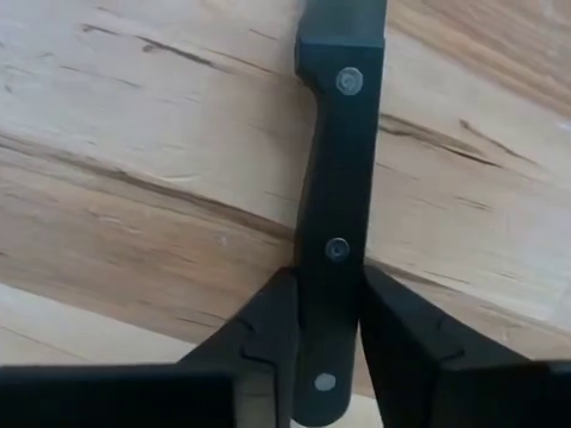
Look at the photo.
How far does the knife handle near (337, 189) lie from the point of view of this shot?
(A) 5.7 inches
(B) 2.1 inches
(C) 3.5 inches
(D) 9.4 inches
(C)
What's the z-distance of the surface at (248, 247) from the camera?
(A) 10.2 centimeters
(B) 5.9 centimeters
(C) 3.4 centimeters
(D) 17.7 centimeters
(A)
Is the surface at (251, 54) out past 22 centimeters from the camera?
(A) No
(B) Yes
(A)
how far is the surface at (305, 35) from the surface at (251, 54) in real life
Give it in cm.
1.5 centimeters.
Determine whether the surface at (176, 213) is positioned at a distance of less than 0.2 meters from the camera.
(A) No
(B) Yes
(B)
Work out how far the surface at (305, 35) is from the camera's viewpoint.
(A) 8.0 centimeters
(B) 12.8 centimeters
(A)
